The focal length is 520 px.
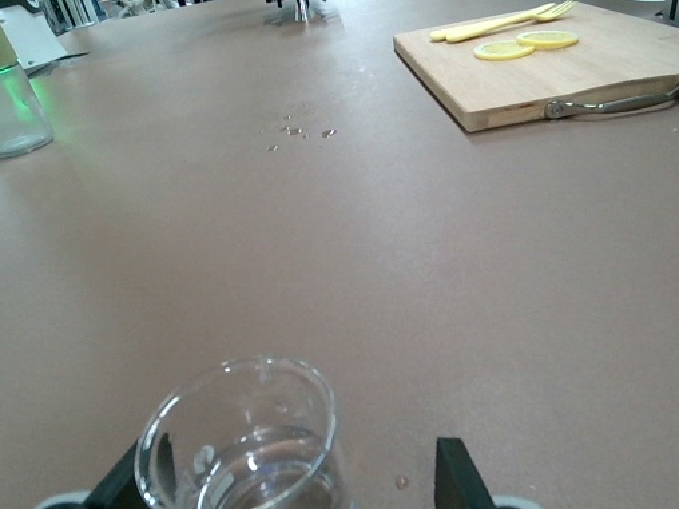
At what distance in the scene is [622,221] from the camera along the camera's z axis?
0.870 feet

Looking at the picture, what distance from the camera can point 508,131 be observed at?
386mm

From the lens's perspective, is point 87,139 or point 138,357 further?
point 87,139

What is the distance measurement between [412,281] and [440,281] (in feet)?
0.044

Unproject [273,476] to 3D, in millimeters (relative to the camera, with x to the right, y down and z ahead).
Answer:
(-18, 62, 142)

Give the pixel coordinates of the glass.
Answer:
(250, 476)

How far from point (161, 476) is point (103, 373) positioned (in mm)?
115

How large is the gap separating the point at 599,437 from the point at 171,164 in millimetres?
388

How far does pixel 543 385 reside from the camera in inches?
7.35

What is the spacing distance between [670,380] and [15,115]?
61.1cm

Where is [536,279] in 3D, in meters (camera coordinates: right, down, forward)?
(0.091, 0.012, 0.237)

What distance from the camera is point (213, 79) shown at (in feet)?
2.287

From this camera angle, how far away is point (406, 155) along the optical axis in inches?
14.92

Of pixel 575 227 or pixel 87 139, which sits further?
pixel 87 139

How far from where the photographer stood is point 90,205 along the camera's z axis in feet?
1.320

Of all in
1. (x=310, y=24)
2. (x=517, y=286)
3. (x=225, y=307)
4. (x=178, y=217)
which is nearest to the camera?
(x=517, y=286)

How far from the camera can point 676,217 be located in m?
0.261

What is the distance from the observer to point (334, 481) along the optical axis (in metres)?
0.142
